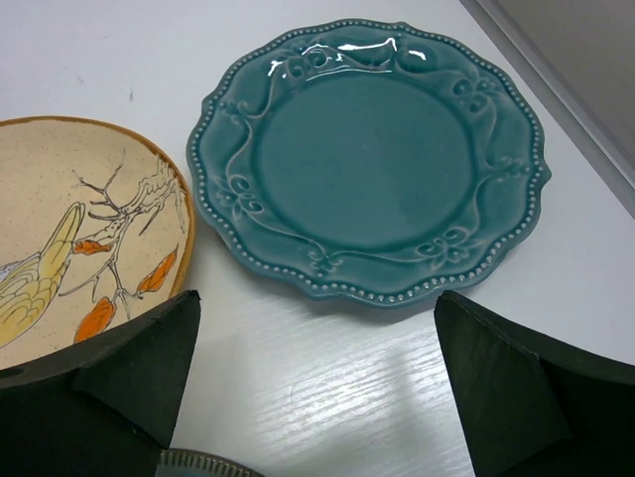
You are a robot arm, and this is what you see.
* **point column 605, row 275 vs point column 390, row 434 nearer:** point column 390, row 434
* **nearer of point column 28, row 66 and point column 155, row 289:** point column 155, row 289
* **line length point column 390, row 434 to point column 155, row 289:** 13.0 centimetres
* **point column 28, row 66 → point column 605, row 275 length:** 41.1 centimetres
